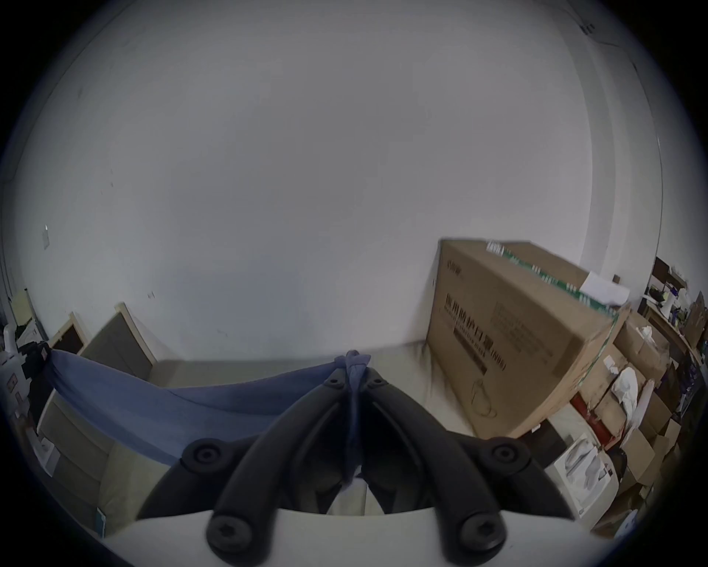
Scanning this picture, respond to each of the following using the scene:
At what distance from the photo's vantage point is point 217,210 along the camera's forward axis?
57.2 cm

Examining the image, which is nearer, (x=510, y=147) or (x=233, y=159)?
(x=233, y=159)

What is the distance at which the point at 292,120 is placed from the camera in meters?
0.489

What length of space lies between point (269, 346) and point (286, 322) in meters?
0.160

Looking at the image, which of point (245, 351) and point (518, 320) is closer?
point (518, 320)

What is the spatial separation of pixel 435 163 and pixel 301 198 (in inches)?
18.27

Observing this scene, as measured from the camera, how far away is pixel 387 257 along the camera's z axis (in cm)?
74.0

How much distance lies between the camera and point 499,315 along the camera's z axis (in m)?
0.463

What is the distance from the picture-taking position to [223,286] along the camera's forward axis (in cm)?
69.1

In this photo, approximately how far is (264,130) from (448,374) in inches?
42.43

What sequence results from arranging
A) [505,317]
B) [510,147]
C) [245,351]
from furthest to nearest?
[245,351] > [510,147] > [505,317]

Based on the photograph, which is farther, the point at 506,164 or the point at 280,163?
the point at 506,164

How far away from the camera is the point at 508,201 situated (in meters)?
0.678

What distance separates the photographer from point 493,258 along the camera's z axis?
0.571m

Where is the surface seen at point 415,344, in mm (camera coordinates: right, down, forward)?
(290, 284, 930)

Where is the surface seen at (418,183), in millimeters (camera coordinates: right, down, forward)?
(216, -338, 631)

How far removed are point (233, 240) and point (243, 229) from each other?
0.169 feet

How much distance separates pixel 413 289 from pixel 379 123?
61.9 cm

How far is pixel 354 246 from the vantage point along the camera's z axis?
705 millimetres

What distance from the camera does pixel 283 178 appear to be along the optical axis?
1.871 ft

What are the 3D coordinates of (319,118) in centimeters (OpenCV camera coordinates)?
(-10.4, -49.8, 49.9)

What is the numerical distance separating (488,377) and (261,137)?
99.1cm

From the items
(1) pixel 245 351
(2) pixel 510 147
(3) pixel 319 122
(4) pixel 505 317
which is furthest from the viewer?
(1) pixel 245 351
